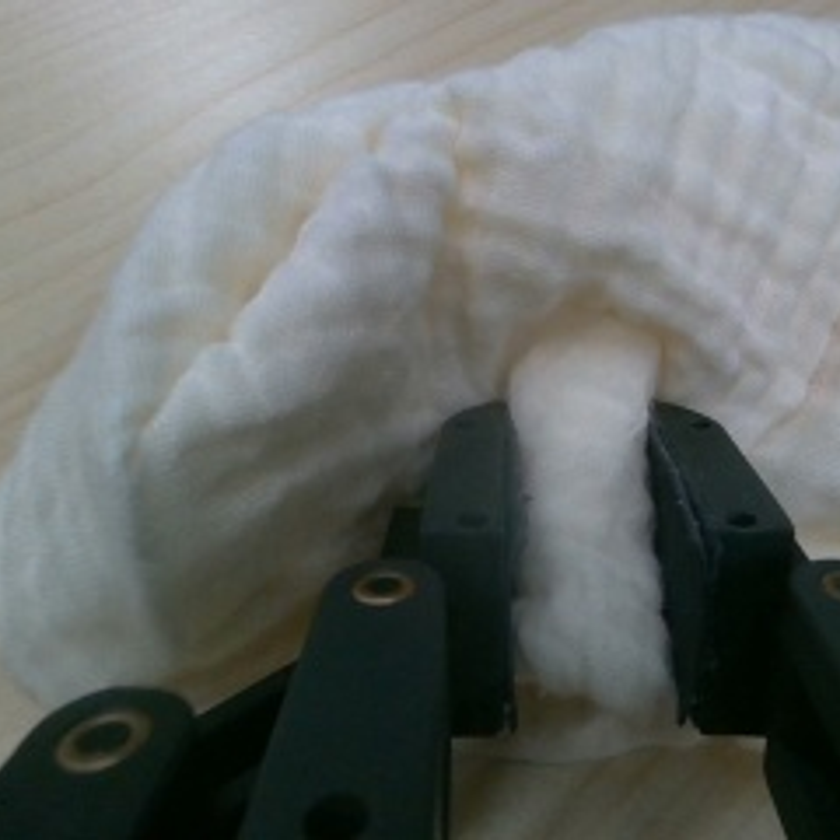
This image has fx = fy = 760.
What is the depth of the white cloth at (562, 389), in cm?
9.1
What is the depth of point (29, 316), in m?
0.130
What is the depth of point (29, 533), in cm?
8.2
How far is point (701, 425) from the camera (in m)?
0.094
